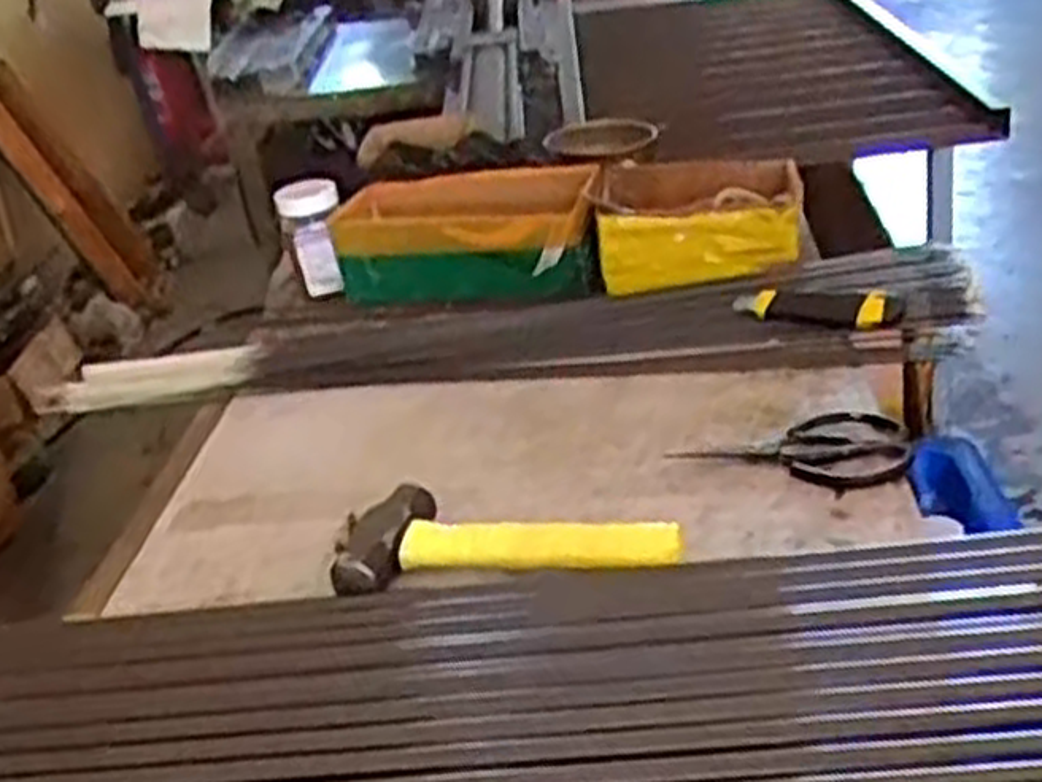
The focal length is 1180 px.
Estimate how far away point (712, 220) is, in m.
1.216
